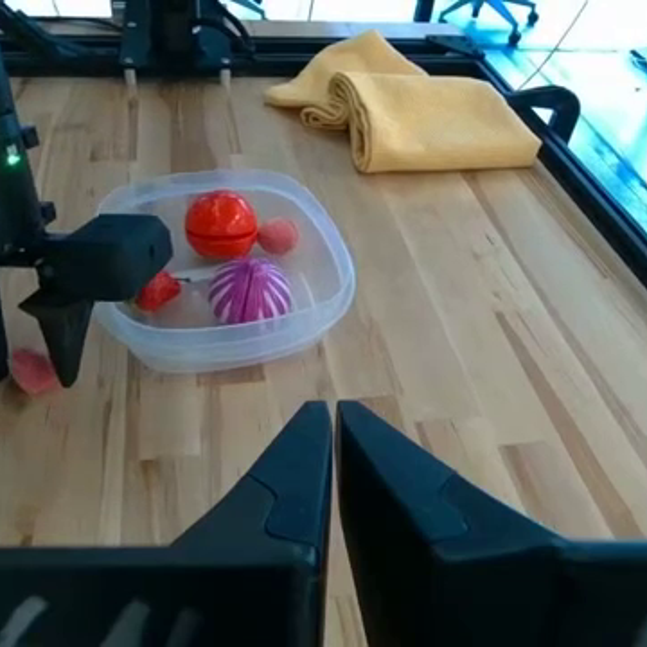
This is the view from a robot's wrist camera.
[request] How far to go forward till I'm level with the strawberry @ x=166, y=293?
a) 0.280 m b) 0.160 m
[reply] a
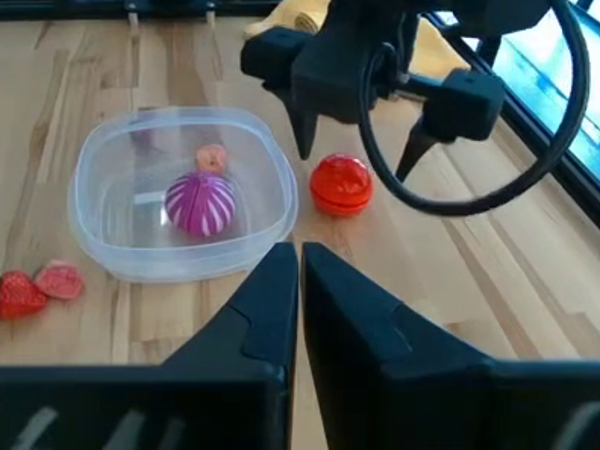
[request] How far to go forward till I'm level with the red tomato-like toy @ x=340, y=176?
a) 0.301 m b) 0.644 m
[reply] a
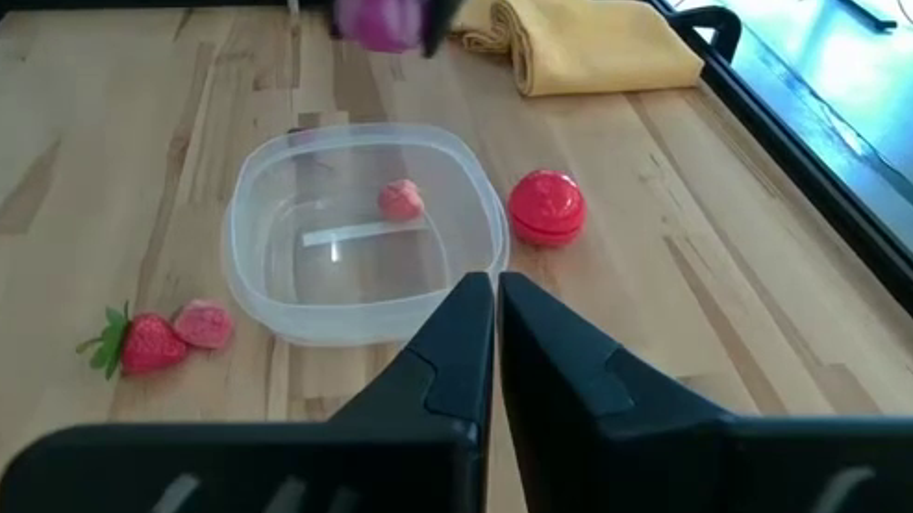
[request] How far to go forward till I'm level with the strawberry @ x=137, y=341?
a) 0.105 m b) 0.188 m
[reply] b
